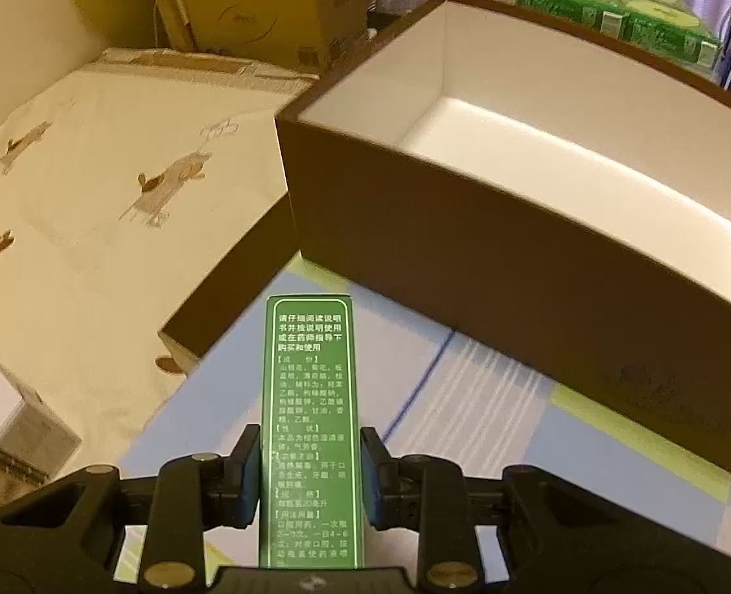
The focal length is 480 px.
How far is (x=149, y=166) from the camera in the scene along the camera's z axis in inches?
33.83

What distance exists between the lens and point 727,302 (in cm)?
16.6

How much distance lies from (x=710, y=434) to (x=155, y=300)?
0.689 m

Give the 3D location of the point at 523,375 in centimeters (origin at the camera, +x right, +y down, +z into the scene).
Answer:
(9.6, 4.6, 27.9)

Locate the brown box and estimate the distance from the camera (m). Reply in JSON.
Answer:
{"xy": [551, 303], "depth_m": 0.232}

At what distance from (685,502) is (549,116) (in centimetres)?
33.8

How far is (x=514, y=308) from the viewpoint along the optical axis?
252mm

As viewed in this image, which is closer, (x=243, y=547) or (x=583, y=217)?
(x=243, y=547)

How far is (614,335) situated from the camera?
0.726ft

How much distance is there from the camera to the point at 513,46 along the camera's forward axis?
36.9cm

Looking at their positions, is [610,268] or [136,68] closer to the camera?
[610,268]

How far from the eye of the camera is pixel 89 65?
119.9 centimetres

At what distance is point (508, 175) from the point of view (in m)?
0.385

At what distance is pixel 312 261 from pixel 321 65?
0.927 meters

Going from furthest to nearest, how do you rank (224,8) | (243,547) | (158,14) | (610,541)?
(158,14)
(224,8)
(243,547)
(610,541)

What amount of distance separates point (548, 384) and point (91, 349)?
623 mm

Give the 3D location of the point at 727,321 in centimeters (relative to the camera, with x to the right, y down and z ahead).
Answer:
(16.3, 0.9, 17.1)

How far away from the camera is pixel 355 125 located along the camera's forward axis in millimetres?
321
